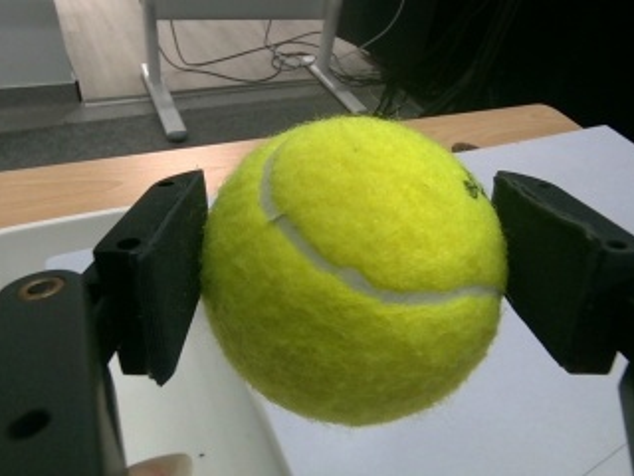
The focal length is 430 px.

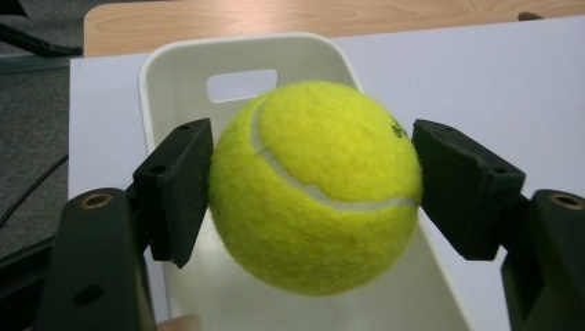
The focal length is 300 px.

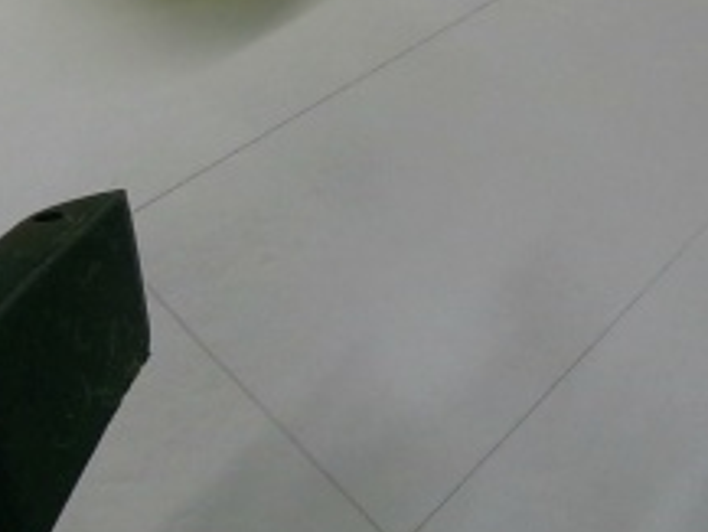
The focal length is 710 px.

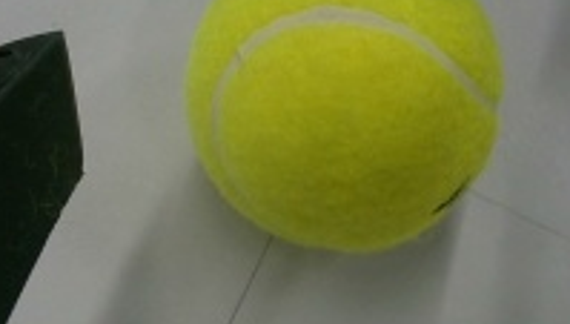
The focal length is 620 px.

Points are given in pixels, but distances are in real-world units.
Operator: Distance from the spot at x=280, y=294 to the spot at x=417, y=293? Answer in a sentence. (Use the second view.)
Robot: The 3D distance between the spot at x=417, y=293 and the spot at x=280, y=294 comes to 0.09 metres.
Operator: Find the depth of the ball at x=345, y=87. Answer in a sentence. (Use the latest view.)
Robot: The camera is separated from the ball at x=345, y=87 by 0.10 metres.
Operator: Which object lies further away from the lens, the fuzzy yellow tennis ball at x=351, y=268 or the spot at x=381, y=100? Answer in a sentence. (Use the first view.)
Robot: Between the fuzzy yellow tennis ball at x=351, y=268 and the spot at x=381, y=100, the one lying at greater depth is the spot at x=381, y=100.
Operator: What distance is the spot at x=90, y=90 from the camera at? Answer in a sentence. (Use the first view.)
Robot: The photo places the spot at x=90, y=90 at a depth of 1.71 metres.
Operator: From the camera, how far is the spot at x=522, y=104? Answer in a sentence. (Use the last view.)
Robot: The spot at x=522, y=104 has a depth from the camera of 0.18 metres.
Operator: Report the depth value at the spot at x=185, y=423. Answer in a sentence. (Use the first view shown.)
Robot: The z-distance from the camera to the spot at x=185, y=423 is 0.24 metres.
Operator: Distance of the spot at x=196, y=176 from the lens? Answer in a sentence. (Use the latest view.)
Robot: The estimated depth of the spot at x=196, y=176 from the camera is 0.15 metres.
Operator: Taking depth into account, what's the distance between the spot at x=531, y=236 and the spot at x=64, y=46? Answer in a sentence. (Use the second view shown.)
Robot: The 3D distance between the spot at x=531, y=236 and the spot at x=64, y=46 comes to 1.49 metres.
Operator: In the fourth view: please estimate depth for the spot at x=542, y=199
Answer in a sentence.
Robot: Relative to the camera, the spot at x=542, y=199 sits at a depth of 0.17 metres.
